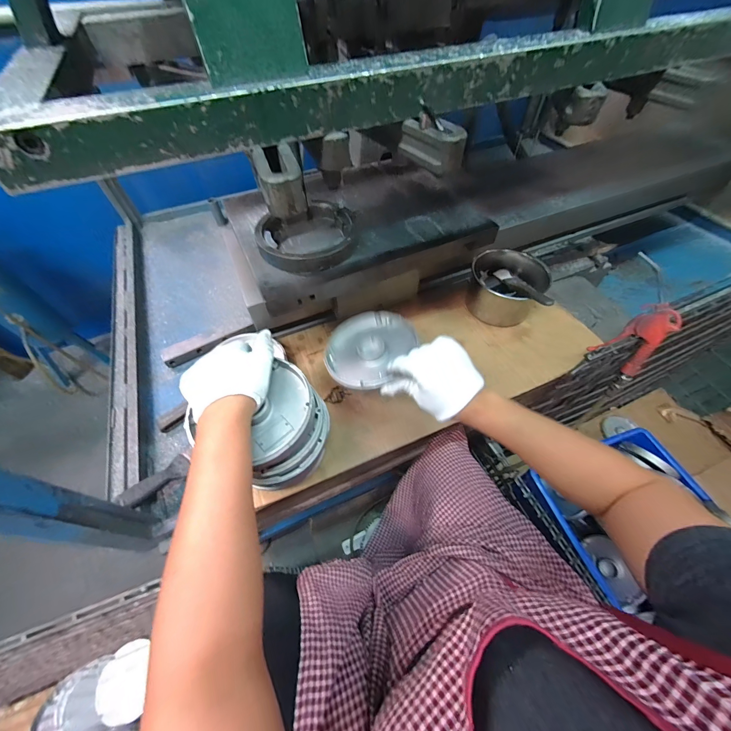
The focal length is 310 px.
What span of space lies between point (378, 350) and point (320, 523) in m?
0.826

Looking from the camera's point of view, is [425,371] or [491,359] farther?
[491,359]

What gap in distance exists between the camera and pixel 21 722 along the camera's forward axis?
77.4 centimetres

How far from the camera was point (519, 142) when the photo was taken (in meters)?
1.116

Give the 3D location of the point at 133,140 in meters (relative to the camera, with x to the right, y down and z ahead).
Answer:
(-0.157, -0.153, 0.211)

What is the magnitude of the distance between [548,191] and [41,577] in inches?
76.78

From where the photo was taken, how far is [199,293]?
90.4 cm

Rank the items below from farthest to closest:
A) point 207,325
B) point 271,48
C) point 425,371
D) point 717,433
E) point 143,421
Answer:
point 717,433, point 207,325, point 143,421, point 425,371, point 271,48

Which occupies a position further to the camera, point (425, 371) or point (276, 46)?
point (425, 371)

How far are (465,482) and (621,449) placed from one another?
632mm

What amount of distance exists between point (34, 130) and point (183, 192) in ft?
4.152

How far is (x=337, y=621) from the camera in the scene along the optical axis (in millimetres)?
393

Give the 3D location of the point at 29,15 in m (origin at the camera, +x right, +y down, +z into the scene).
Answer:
(-0.302, -0.315, 0.280)

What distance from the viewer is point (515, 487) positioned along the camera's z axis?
0.819 meters

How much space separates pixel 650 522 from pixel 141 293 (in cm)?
117.2

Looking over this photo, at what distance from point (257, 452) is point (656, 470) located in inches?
41.21

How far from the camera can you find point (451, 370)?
1.277 ft

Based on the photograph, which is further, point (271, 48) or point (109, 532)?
point (109, 532)

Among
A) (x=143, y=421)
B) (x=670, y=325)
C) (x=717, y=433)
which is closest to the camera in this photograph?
(x=670, y=325)

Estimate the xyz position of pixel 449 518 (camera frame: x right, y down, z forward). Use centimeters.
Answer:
(14.6, 26.7, 54.1)

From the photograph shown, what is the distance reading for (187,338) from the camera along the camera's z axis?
78.5 centimetres

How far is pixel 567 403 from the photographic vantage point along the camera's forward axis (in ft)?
2.532

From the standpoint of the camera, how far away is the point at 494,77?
0.912ft
